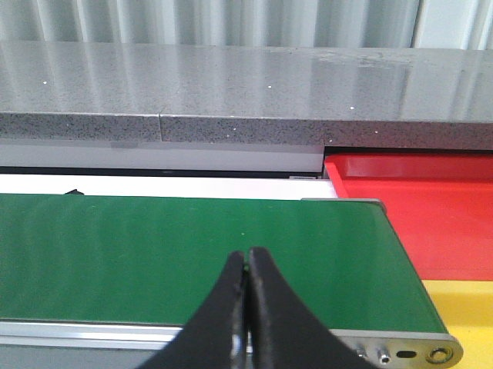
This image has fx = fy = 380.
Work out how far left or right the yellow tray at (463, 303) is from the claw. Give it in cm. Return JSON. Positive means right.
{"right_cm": 17.4}

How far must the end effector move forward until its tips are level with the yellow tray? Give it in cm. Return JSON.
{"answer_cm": 15.9}

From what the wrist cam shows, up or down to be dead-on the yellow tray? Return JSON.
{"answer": "down"}

